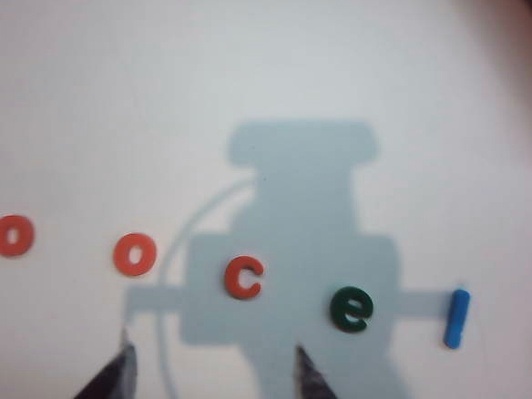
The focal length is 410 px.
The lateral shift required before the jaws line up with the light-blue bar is 11.9 cm to the right.
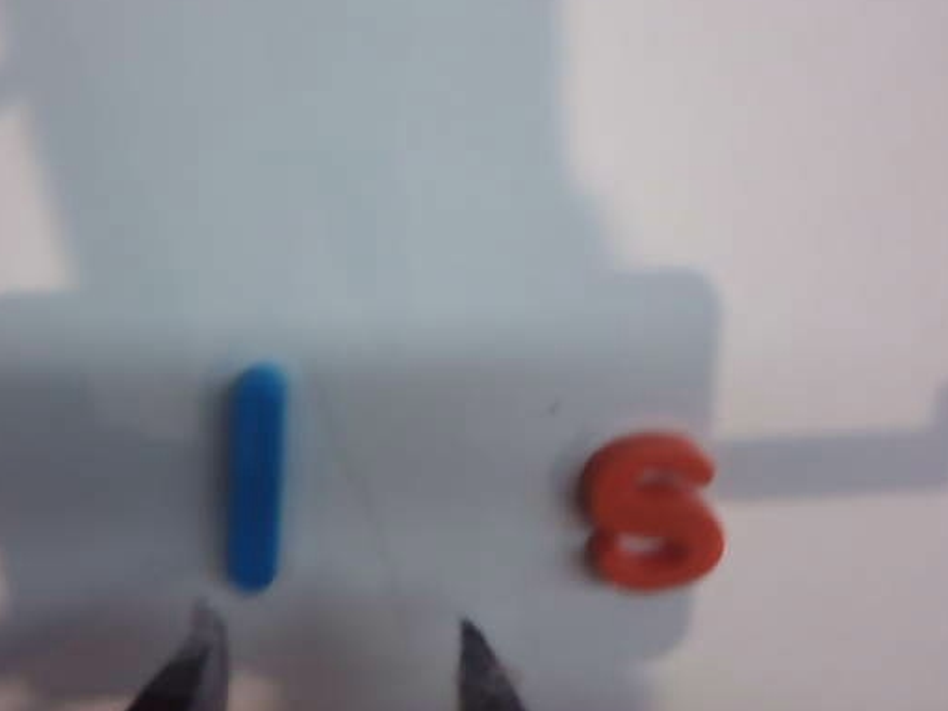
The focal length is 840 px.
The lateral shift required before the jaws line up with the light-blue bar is 1.5 cm to the left.
